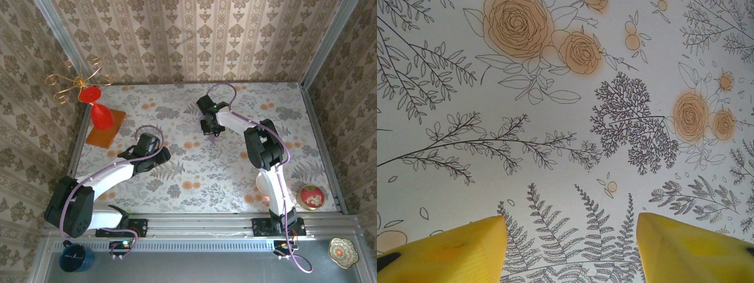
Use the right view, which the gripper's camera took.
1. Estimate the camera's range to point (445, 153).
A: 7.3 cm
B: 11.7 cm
B
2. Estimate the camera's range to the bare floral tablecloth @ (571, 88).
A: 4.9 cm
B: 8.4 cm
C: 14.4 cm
C
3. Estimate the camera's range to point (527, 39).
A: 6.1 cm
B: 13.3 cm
B
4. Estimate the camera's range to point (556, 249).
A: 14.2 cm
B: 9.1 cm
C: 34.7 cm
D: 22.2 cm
A
